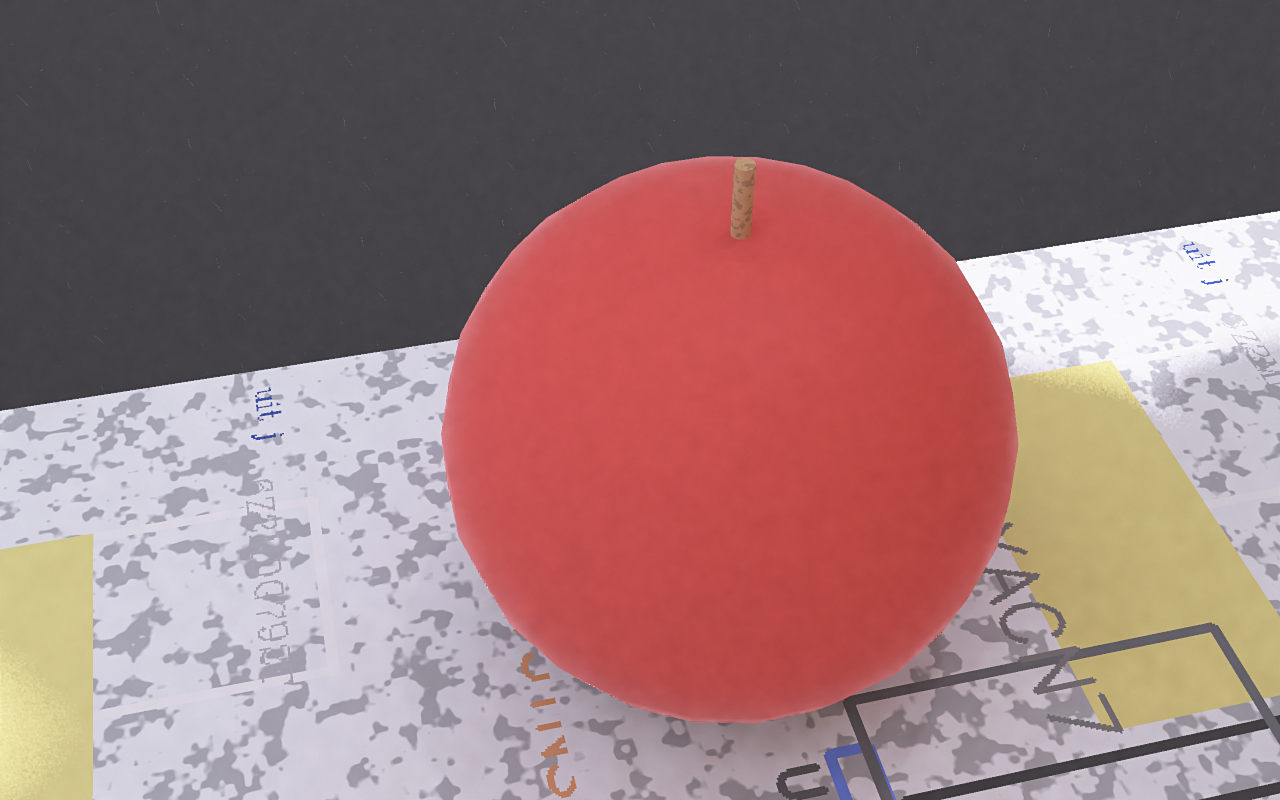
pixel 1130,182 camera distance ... 31 in
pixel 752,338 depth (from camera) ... 7 in
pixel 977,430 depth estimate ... 8 in
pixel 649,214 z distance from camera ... 8 in
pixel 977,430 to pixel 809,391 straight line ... 1 in
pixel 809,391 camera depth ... 7 in
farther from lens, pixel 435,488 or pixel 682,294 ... pixel 435,488
